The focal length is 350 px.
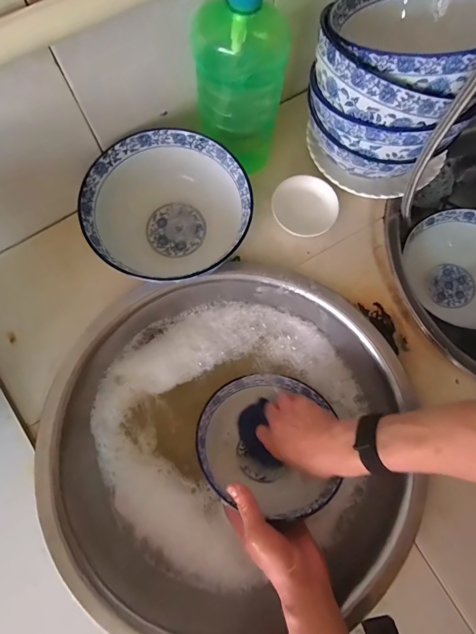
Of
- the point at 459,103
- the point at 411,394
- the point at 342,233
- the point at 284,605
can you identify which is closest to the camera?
the point at 459,103

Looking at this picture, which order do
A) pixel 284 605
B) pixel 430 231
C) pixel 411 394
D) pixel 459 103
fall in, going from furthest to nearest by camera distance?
pixel 430 231, pixel 411 394, pixel 284 605, pixel 459 103

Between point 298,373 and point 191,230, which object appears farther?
point 298,373

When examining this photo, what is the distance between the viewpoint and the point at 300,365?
533mm

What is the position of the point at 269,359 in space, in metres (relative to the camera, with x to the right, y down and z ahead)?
(0.048, 0.065, 0.540)

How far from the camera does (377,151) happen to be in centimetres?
41.1

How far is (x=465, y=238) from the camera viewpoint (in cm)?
58.6

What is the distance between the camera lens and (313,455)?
16.38 inches

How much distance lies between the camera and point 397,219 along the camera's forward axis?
52.9 centimetres

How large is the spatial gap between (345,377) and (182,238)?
314 mm

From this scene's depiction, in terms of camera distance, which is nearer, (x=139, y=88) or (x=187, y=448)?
(x=139, y=88)

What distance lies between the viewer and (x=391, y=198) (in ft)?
1.669

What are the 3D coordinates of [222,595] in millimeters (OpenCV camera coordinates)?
(-19, 359, 455)

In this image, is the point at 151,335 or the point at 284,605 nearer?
the point at 284,605

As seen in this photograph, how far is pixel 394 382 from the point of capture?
46.3 centimetres

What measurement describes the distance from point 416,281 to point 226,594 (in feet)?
1.809

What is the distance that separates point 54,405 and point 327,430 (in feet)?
1.083

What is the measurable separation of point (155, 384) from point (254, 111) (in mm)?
390

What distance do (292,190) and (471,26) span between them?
246mm

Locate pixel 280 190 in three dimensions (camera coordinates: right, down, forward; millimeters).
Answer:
(59, -176, 491)

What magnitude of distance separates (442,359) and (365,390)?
110 mm

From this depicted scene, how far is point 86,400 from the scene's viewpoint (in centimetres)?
53.4

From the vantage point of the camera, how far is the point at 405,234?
55.8 centimetres
